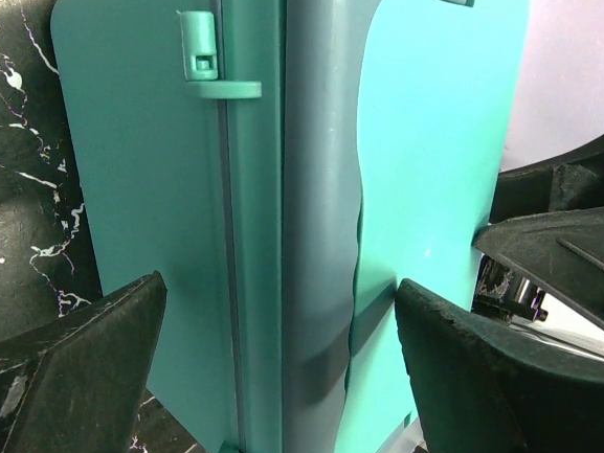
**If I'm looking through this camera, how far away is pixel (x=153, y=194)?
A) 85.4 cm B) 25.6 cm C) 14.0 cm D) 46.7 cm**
C)

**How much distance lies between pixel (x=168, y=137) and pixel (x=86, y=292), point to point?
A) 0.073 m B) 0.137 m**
B)

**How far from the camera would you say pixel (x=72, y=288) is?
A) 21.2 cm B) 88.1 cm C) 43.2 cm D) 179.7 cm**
A)

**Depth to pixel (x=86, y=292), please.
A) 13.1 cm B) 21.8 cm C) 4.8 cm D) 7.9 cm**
B)

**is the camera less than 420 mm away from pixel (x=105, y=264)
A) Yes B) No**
A)

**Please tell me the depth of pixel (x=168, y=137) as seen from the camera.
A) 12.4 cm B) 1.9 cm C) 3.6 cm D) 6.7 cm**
A)

